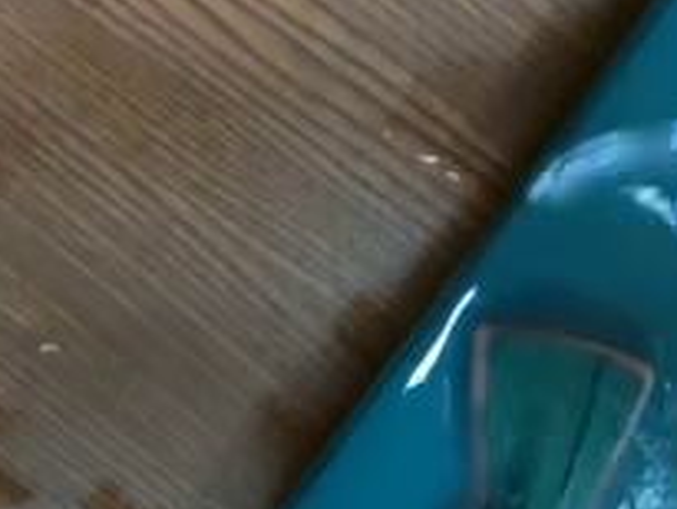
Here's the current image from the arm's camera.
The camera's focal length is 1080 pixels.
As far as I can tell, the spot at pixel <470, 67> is 32.2 cm from the camera.
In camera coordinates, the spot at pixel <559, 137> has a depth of 31.4 cm.
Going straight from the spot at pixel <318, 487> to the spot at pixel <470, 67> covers 13.1 cm.
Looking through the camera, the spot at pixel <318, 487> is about 31.1 cm away.
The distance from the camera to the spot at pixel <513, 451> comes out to 29.2 cm.
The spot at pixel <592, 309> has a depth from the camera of 31.5 cm.
